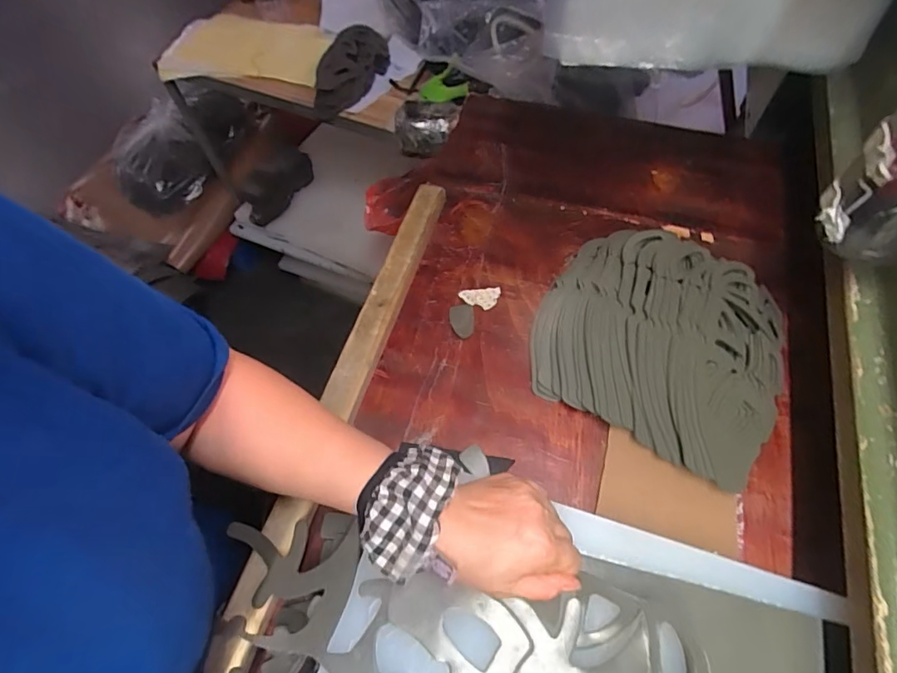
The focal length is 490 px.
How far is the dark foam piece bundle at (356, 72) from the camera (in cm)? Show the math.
Edges: (382, 36), (315, 113)
Real span ≈ 21.5 cm
Span in the image = sqrt((382 - 315)^2 + (113 - 36)^2) = 102 px
Distance = focal length * real span / span in the image = 490 * 21.5 / 102 = 103.3 cm
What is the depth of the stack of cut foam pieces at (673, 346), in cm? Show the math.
Edges: (541, 299), (776, 420)
Real span ≈ 26.0 cm
Span in the image = sqrt((776 - 541)^2 + (420 - 299)^2) = 264 px
Distance = focal length * real span / span in the image = 490 * 26.0 / 264 = 48.3 cm
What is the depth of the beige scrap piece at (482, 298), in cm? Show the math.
Edges: (457, 296), (501, 291)
Real span ≈ 4.8 cm
Span in the image = sqrt((501 - 457)^2 + (296 - 291)^2) = 44 px
Distance = focal length * real span / span in the image = 490 * 4.8 / 44 = 53.5 cm
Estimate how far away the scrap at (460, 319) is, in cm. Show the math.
Edges: (462, 303), (462, 339)
Real span ≈ 3.9 cm
Span in the image = 339 - 303 = 36 px
Distance = focal length * real span / span in the image = 490 * 3.9 / 36 = 53.1 cm
